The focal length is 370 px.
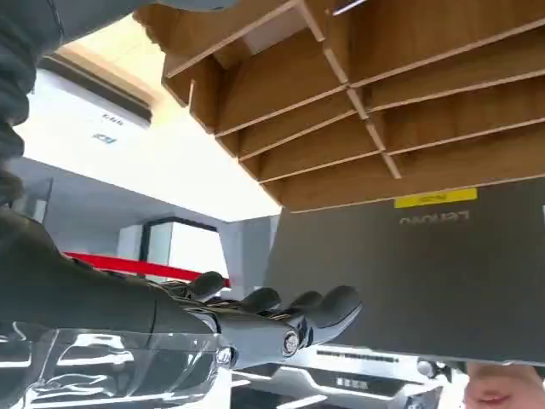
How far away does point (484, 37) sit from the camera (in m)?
0.158

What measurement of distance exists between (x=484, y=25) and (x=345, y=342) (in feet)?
0.873

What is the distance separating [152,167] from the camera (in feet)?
1.927

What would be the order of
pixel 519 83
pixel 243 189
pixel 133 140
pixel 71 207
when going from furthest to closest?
pixel 71 207 > pixel 243 189 > pixel 133 140 > pixel 519 83

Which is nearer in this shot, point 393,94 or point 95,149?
point 393,94

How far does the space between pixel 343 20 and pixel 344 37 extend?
10 millimetres

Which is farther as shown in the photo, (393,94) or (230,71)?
(230,71)

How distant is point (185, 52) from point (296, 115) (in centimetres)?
7.8

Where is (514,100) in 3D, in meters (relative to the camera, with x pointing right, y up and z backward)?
(0.124, 0.053, -0.189)

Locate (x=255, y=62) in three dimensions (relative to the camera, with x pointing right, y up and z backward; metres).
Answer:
(-0.012, 0.098, -0.254)

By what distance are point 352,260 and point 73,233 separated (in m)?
3.913

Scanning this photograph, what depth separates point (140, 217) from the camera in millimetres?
3601

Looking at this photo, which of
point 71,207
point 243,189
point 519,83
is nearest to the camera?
point 519,83

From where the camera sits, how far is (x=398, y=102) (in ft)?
0.640

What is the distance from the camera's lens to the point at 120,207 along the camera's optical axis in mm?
3317

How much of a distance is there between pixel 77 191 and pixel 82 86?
9.445 ft

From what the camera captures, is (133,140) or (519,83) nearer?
(519,83)

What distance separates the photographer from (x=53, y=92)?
1.131 ft

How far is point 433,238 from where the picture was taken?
332 millimetres

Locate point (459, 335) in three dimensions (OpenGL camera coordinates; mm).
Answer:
(145, -102, -285)

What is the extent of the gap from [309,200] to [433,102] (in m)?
0.112

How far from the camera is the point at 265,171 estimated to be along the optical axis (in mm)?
287

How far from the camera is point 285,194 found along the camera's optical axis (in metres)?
0.305
